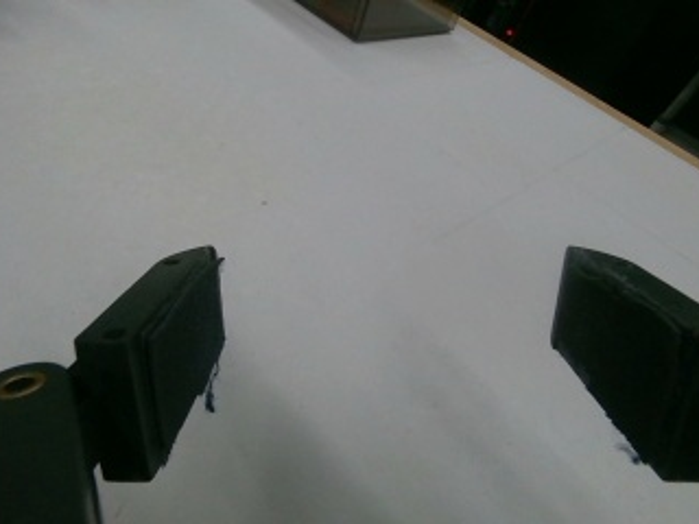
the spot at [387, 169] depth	23.8 centimeters.
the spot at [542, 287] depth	20.7 centimeters.
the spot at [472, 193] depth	24.5 centimeters.
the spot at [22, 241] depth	14.9 centimeters.
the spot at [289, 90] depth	26.7 centimeters.
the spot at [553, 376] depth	17.2 centimeters.
